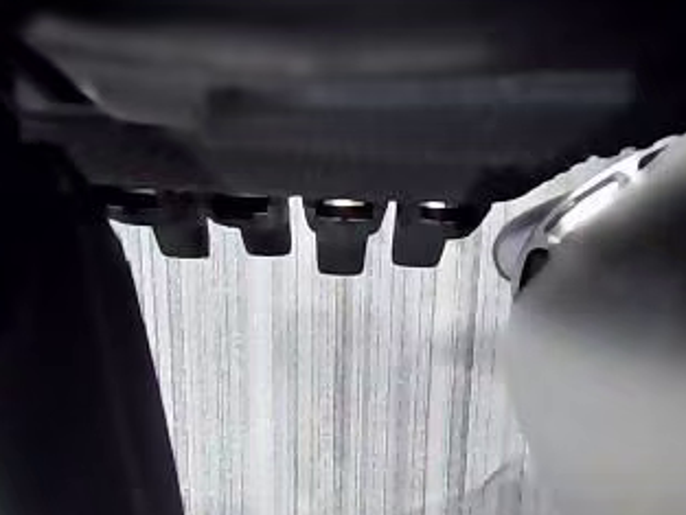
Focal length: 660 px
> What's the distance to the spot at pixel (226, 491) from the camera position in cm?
76.8 centimetres.
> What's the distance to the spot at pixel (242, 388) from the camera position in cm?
74.0 centimetres.
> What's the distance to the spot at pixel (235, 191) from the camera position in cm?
7.8 centimetres.
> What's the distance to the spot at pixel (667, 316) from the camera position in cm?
13.3 centimetres.
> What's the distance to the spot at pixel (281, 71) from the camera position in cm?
5.3 centimetres.
